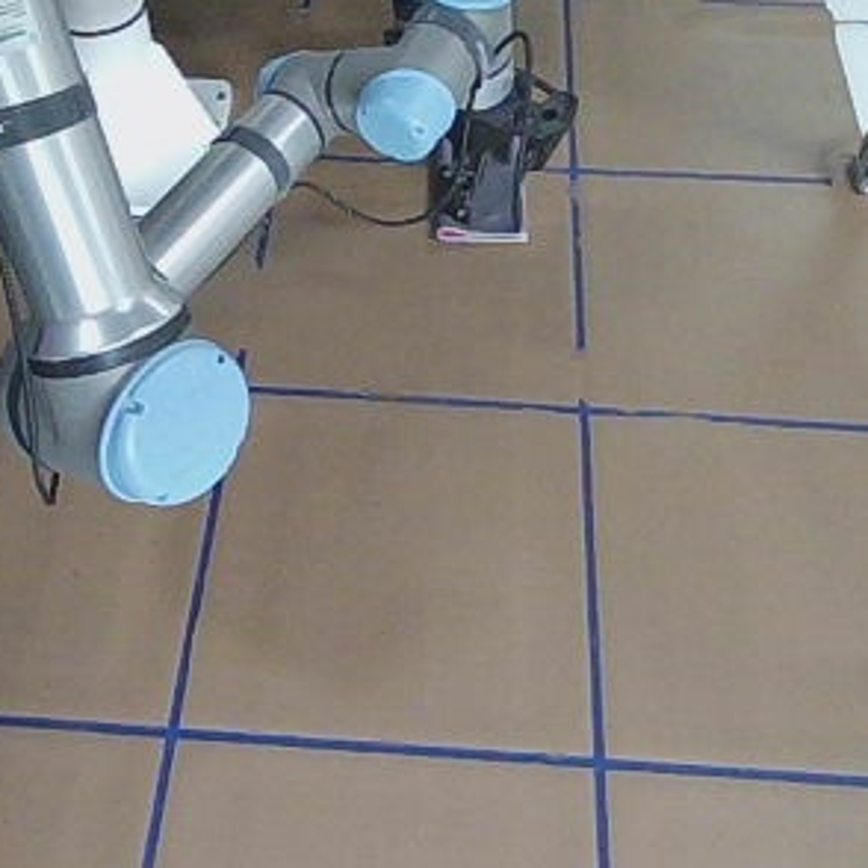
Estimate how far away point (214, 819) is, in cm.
97.7
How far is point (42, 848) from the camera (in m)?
0.962
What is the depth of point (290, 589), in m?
1.110
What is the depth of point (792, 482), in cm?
118.5
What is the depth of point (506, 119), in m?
1.070
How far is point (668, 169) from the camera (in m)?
1.464
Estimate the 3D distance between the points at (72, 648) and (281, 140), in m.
0.527
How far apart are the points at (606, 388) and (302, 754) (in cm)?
54.0
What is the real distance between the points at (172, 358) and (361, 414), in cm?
53.1
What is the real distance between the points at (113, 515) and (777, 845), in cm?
71.8
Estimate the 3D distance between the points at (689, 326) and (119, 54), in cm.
75.6
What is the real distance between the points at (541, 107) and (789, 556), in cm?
52.2
